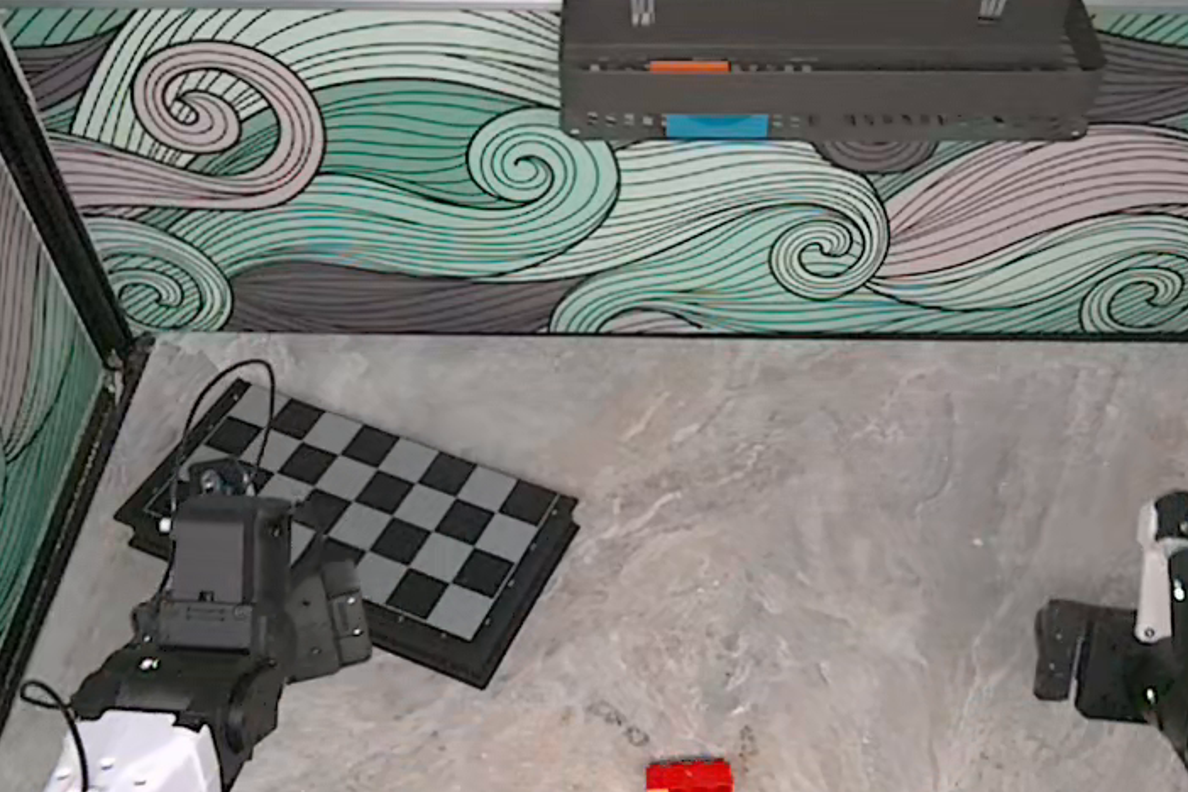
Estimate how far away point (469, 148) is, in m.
1.12
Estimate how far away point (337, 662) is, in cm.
78.6
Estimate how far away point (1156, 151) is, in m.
1.12
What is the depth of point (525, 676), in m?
1.00
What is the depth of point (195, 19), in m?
1.01
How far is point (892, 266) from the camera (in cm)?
121.8
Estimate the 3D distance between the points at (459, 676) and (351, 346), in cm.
40.2
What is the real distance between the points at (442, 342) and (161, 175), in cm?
30.2
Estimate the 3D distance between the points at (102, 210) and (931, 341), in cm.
81.9
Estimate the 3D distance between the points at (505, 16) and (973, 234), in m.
0.49
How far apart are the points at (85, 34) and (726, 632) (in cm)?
72.9
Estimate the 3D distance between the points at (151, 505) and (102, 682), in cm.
49.0
